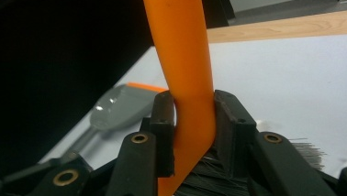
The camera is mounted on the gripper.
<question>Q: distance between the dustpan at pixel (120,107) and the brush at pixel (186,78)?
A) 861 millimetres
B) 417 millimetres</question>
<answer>B</answer>
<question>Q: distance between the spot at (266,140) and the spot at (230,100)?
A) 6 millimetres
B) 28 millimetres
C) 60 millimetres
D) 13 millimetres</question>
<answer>B</answer>
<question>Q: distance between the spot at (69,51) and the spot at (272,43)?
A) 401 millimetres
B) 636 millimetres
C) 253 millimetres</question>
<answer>B</answer>
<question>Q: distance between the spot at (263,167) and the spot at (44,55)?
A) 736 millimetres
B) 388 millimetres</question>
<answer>A</answer>
